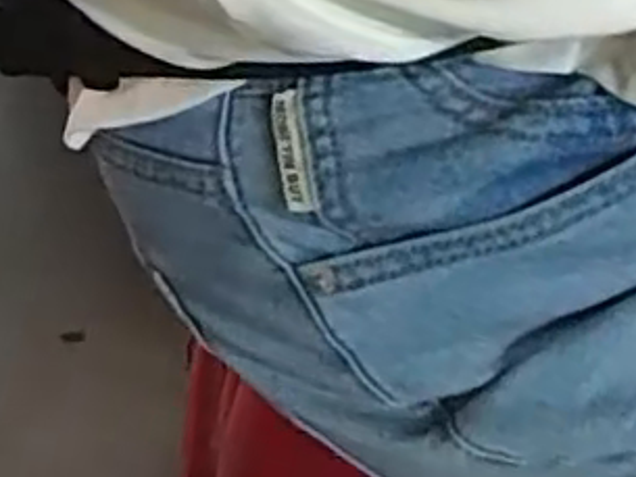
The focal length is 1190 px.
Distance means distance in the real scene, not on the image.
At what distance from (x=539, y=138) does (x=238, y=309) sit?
103 mm

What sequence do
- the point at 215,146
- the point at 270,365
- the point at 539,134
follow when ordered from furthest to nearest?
the point at 270,365
the point at 215,146
the point at 539,134

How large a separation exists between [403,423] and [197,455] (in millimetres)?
443

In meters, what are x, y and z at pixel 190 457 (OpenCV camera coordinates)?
(-0.084, 0.145, 0.778)

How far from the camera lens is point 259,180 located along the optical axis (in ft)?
1.065

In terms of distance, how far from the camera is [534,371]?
13.07 inches

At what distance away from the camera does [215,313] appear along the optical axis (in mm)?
360

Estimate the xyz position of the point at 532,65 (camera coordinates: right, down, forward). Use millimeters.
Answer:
(52, -42, 305)

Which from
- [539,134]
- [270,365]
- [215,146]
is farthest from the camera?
[270,365]

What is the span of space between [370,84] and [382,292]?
5.7 centimetres

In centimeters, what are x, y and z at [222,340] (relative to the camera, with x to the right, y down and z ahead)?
(-3.0, 3.2, 37.2)

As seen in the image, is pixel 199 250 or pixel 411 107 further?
pixel 199 250

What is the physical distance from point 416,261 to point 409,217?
0.017 meters

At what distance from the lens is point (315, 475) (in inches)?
23.65

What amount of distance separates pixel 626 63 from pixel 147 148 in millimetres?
133

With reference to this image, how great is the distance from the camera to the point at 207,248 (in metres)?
0.343

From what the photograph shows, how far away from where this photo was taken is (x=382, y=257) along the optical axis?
1.065 feet

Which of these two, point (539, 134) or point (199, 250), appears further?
point (199, 250)

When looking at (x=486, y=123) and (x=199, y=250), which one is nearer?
(x=486, y=123)

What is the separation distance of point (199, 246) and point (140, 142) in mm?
35

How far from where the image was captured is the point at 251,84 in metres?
0.324

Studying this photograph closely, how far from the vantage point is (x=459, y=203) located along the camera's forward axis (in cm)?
30.7

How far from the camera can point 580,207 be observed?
0.997 ft
